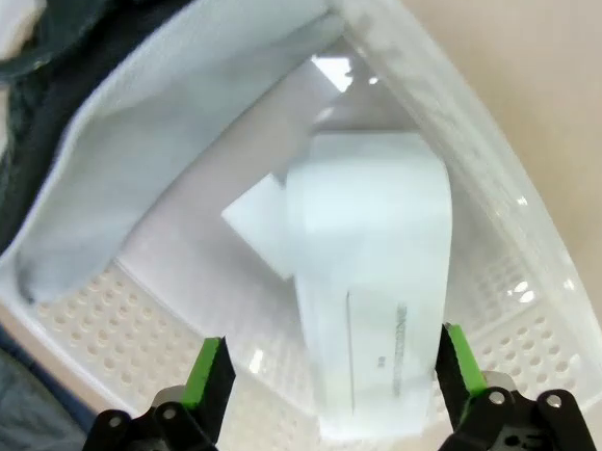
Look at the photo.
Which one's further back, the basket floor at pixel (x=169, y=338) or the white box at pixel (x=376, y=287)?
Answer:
basket floor
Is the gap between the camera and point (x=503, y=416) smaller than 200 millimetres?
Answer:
Yes.
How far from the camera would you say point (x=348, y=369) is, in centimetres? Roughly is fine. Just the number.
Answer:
13
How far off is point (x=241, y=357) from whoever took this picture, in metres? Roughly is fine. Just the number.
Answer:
0.24
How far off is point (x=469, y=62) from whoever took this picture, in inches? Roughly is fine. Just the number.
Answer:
6
